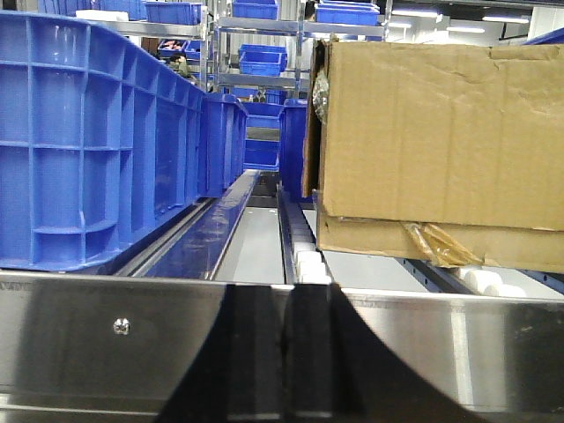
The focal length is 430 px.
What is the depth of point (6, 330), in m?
0.24
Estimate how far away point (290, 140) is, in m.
0.73
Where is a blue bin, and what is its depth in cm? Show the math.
Position in the image: (100, 128)
Edges: (102, 25), (102, 263)
Size in the image = 263 - 25 = 238 px
Actual size ~ 15.7 cm
Distance from the camera = focal length * actual size / size in the image = 430 * 15.7 / 238 = 28.4 cm
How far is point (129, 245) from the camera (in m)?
0.34
